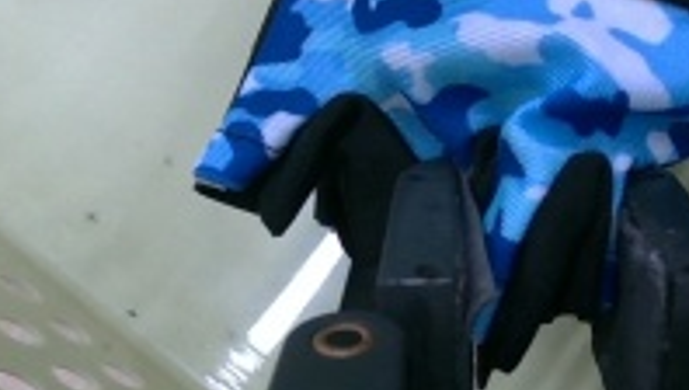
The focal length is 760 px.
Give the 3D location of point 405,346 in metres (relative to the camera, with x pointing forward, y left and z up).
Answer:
(0.067, -0.006, -0.013)

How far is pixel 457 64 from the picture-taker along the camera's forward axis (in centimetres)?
8.6

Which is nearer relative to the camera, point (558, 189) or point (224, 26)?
point (558, 189)

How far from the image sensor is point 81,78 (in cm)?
20.7

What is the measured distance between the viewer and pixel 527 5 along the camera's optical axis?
3.22 inches

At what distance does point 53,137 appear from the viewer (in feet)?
0.673

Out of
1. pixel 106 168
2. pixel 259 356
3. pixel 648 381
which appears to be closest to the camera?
pixel 648 381

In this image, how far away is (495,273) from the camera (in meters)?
0.085

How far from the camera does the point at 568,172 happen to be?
0.269 ft

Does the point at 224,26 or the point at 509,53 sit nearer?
the point at 509,53

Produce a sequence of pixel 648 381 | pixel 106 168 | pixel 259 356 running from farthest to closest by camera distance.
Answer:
pixel 106 168 > pixel 259 356 > pixel 648 381

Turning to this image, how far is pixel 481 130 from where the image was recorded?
9.1cm

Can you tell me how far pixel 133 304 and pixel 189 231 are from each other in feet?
0.068

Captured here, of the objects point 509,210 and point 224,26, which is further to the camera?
point 224,26

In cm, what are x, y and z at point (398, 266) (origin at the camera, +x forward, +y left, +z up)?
(7.5, -0.6, -0.7)

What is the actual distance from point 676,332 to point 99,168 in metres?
0.161

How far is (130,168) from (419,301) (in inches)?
5.50

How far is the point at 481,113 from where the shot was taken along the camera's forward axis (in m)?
0.090

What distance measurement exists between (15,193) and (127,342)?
0.052m

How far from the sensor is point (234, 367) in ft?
0.588

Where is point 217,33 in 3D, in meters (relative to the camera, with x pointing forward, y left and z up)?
(0.201, 0.032, 0.042)
